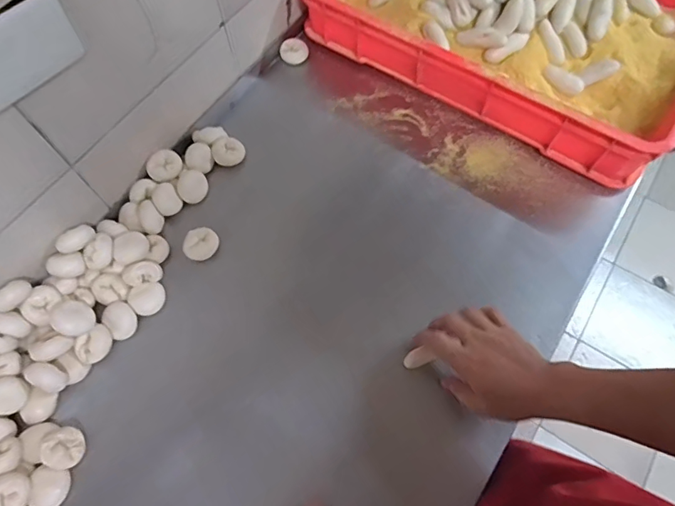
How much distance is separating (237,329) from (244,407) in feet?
0.33

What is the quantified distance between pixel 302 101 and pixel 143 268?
1.212 ft

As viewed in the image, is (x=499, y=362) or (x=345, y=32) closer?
(x=499, y=362)

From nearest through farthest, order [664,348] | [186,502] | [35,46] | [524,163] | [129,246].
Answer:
1. [35,46]
2. [186,502]
3. [129,246]
4. [524,163]
5. [664,348]

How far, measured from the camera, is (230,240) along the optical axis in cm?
67.4

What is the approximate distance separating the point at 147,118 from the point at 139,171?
0.08m

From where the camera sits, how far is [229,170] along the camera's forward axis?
725 mm

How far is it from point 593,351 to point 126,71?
144.5cm

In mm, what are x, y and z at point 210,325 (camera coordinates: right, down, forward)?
(-171, 98, 628)

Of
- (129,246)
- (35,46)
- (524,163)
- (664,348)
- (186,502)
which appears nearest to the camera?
(35,46)

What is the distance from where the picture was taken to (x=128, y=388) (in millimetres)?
597

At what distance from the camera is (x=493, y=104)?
0.70 meters

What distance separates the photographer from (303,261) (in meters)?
0.66

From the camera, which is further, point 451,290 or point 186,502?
point 451,290

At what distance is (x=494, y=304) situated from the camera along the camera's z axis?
0.63 meters

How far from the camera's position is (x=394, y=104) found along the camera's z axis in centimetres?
77.4

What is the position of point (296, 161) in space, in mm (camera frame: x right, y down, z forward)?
(-64, -143, 723)

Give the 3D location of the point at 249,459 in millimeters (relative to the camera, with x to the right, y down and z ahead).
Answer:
(-109, 255, 575)

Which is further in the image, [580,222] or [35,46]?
[580,222]

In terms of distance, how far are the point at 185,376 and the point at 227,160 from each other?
32.0 centimetres

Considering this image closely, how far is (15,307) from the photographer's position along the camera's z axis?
583 mm

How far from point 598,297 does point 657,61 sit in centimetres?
97.6

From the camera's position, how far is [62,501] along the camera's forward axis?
0.54m
